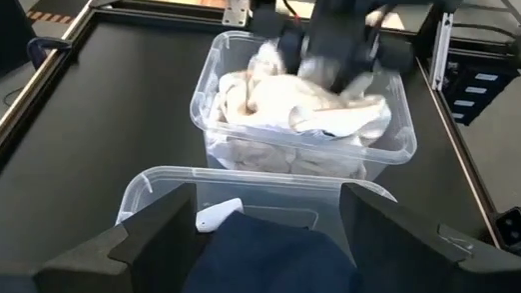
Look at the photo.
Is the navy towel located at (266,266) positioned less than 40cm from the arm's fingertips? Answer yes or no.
Yes
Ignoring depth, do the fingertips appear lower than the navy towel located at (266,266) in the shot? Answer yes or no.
No
